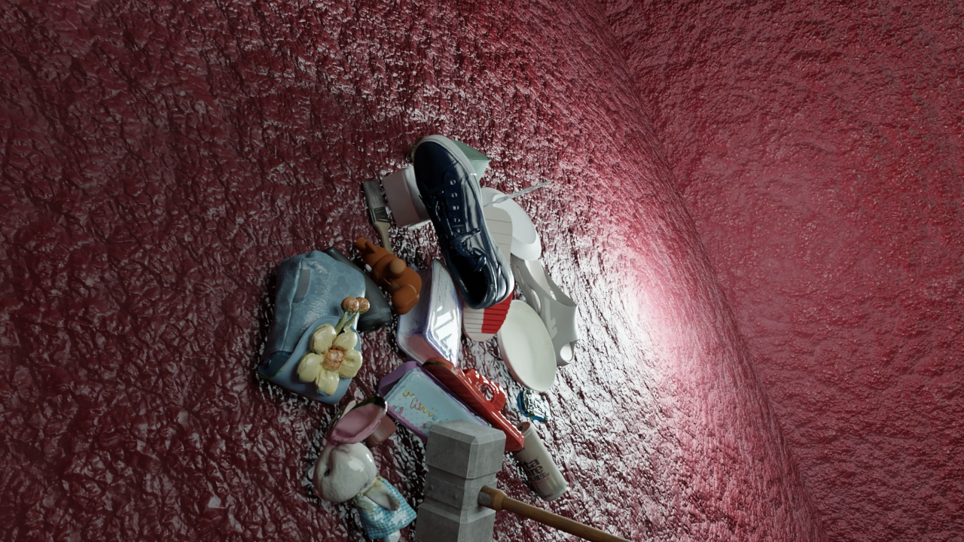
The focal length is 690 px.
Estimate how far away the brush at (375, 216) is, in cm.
111.9
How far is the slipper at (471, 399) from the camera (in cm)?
107.6
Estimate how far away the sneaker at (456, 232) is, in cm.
108.8
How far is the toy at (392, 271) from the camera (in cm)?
102.5
